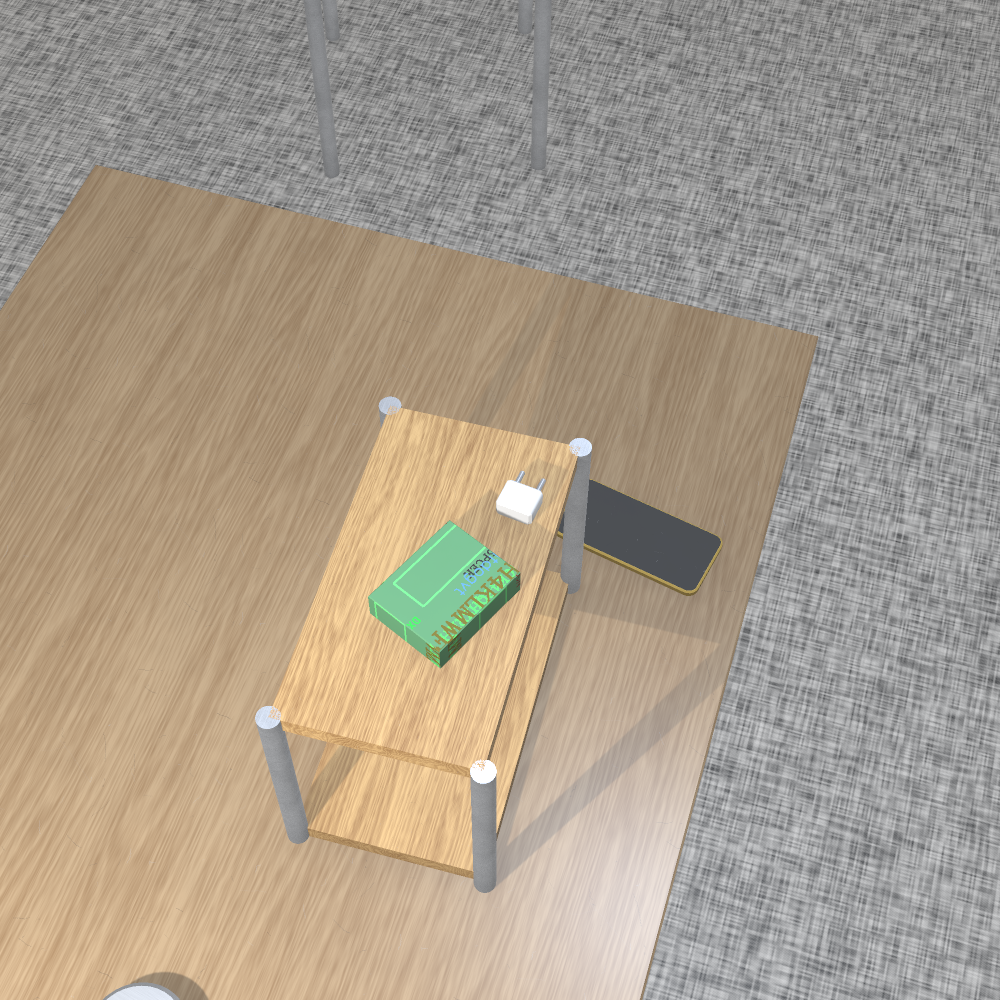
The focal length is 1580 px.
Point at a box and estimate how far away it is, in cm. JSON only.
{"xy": [444, 593], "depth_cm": 123.3}
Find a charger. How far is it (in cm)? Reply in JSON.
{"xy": [520, 500], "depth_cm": 129.4}
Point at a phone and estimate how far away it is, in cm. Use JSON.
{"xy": [647, 539], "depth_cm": 155.6}
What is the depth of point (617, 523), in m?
1.566
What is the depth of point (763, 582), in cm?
240.6
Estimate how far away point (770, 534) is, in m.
2.455
